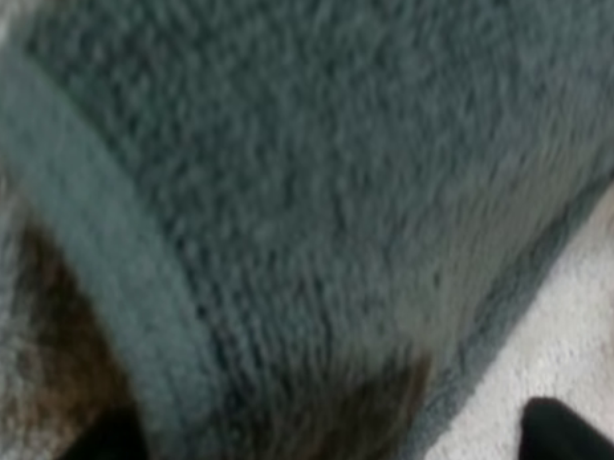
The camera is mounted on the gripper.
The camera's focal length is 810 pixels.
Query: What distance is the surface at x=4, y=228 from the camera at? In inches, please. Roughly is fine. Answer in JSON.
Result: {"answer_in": 4}
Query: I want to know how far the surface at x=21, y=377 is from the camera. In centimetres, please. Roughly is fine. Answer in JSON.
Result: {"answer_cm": 12}
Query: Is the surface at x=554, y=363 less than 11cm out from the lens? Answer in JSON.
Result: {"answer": false}
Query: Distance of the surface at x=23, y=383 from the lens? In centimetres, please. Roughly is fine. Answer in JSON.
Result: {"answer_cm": 12}
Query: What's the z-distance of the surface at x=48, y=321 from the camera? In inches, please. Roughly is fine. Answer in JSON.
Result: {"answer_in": 5}
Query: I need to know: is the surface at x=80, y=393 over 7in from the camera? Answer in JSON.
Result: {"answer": false}
